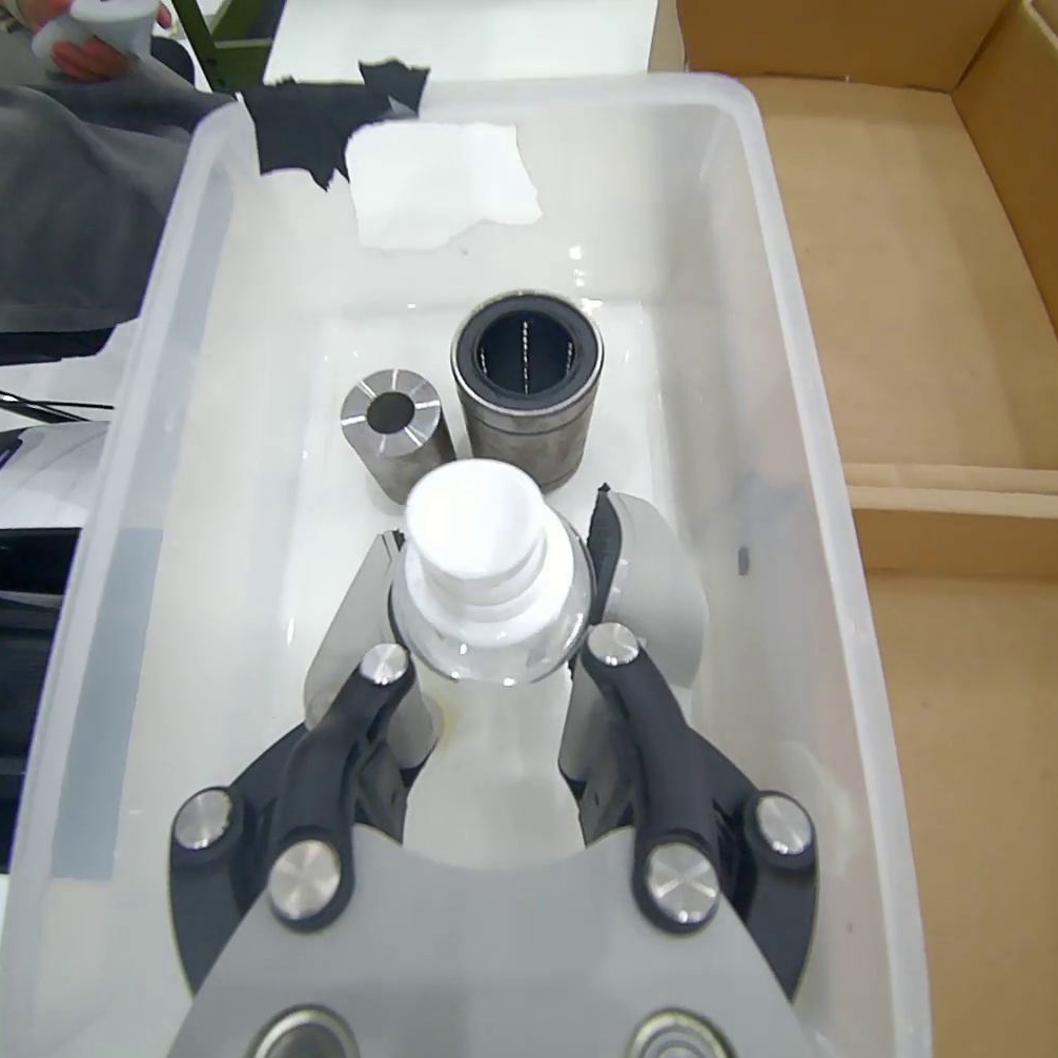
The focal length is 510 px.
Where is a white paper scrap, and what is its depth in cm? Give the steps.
Location: (445, 184)
Edge pixels: (352, 195), (524, 165)
Size in the image = √((524 − 352)² + (195 − 165)²) = 175 px
Physical size ≈ 7.1 cm
Distance = focal length × physical size ÷ size in the image = 510 × 7.1 ÷ 175 = 20.7 cm
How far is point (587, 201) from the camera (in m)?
0.20
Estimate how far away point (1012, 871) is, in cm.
17.1
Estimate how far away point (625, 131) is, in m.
0.18
